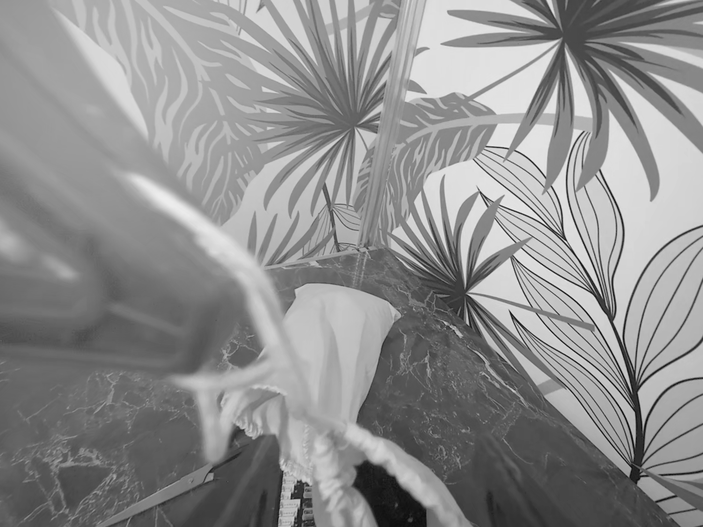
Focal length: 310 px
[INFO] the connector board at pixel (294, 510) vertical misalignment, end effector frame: Down by 254 mm
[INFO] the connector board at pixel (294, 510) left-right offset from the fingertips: Left by 83 mm
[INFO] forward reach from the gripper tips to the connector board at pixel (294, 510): 119 mm
